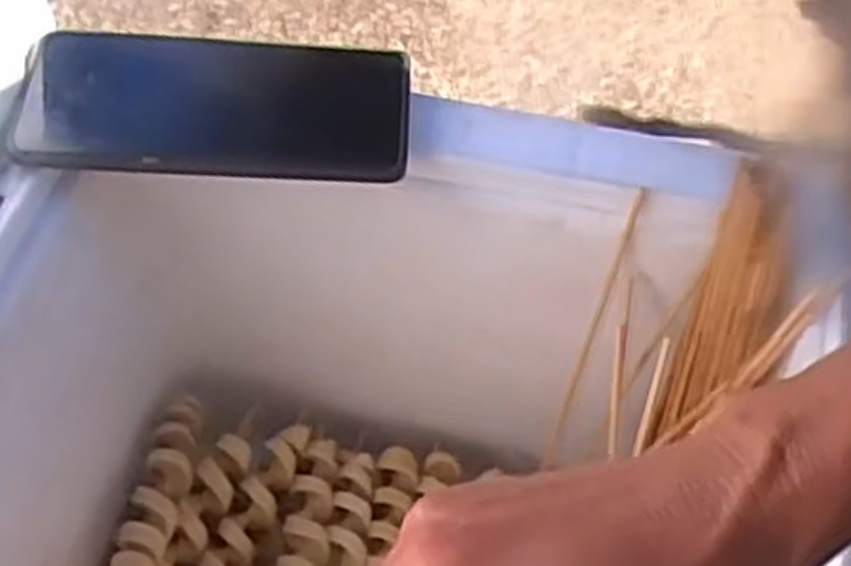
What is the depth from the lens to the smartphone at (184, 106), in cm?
46.7
